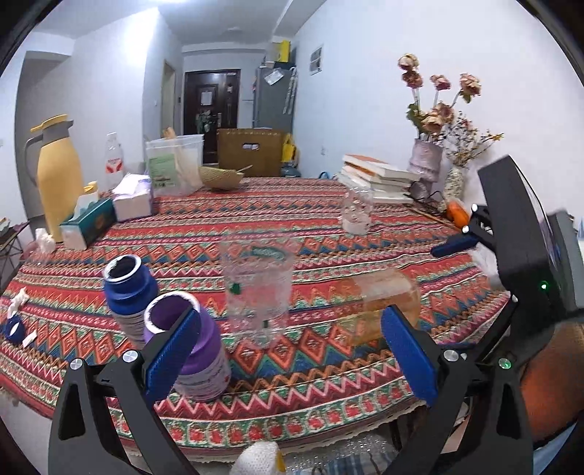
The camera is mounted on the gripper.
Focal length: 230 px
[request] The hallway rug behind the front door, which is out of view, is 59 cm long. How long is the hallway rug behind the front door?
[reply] The hallway rug is 59 cm long.
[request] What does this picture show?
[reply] A black gripper reaches over a table with a patterned cloth, where containers and glassware stand in front of books, flowers and other household items.
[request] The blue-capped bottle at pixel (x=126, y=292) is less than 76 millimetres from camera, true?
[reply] nope
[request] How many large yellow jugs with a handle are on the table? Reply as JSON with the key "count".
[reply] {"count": 1}
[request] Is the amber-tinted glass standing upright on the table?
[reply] No, the amber-tinted glass is lying on its side.
